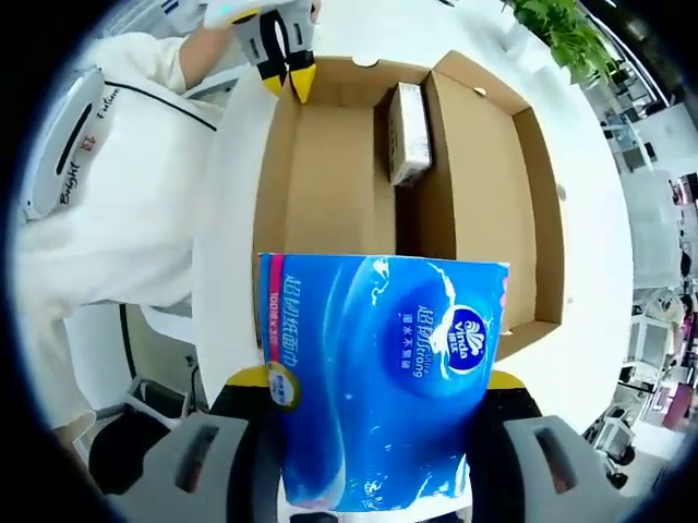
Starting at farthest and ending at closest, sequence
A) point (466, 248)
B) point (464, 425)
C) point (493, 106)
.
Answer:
point (493, 106), point (466, 248), point (464, 425)

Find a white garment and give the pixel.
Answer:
[121, 207]

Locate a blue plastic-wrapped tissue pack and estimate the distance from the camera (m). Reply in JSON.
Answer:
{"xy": [382, 381], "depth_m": 0.065}

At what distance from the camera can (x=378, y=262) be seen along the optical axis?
0.07 m

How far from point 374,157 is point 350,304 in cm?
24.5

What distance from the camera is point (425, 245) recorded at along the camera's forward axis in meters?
0.23

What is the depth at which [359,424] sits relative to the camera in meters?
0.06

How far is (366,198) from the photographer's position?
0.850 feet

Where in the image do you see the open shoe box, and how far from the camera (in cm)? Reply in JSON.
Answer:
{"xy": [480, 185], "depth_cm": 19.2}

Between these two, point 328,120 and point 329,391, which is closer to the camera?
point 329,391

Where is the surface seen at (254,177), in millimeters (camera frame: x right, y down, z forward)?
(-139, -109, 243)

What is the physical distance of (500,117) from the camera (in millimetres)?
225

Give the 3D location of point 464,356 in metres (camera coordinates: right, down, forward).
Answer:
(0.032, 0.030, 0.067)

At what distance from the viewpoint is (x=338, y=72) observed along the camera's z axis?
0.19 metres

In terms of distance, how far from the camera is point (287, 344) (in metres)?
0.07

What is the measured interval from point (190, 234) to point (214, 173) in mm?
85

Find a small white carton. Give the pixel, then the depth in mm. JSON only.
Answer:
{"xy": [407, 133], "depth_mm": 202}

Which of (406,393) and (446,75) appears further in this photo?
(446,75)

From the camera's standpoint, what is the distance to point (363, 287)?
0.07 m

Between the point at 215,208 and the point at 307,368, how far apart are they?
0.851 feet

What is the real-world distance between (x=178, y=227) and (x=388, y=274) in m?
0.30
